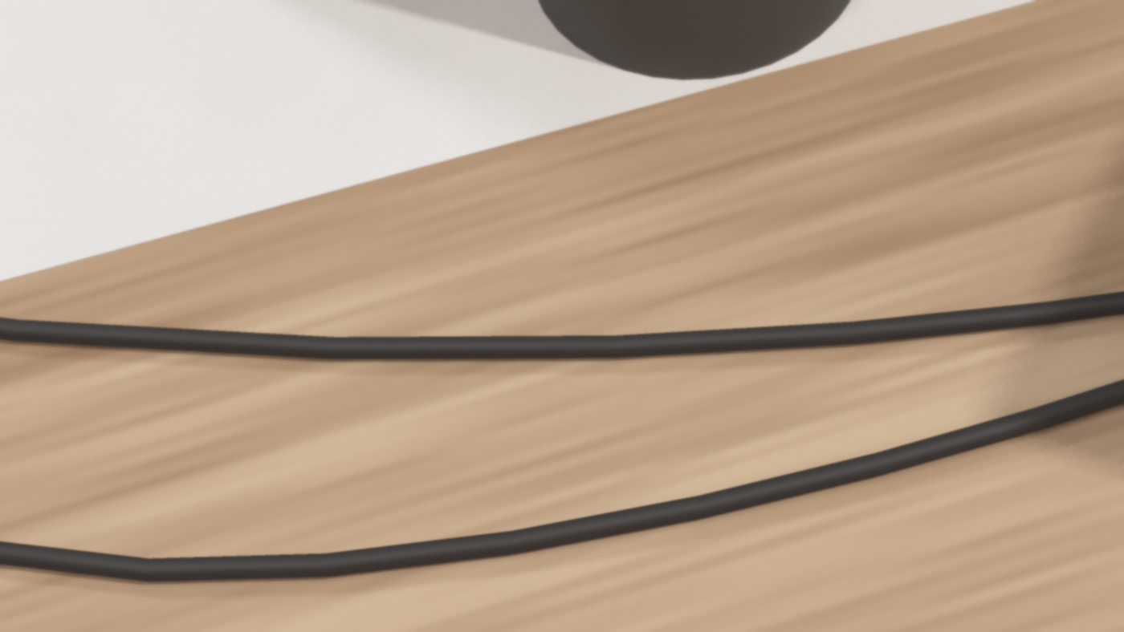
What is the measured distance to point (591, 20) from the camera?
44.4 centimetres

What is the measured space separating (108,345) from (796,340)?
0.111 metres

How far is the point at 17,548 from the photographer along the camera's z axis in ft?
1.309

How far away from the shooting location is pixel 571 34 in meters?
0.452

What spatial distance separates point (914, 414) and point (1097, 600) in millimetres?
42

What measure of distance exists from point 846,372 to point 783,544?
33 mm

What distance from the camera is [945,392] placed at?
1.329 feet

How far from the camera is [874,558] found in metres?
0.389

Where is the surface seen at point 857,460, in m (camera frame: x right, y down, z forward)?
(0.045, 0.022, 0.395)

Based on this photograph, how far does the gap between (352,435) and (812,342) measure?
74mm

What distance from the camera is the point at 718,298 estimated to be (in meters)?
0.420

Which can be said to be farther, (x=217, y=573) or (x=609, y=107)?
(x=609, y=107)

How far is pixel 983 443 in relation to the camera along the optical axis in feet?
1.299

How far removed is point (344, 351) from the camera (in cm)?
41.6

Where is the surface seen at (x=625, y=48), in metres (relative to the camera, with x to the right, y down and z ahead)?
(0.011, -0.046, 0.444)

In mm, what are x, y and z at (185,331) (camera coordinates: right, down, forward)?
(-61, 3, 421)

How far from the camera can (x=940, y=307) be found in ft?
1.360

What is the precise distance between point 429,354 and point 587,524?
0.139ft

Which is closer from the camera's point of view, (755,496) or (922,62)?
(755,496)

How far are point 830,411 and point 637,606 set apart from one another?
4.5cm

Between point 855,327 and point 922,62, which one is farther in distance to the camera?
point 922,62
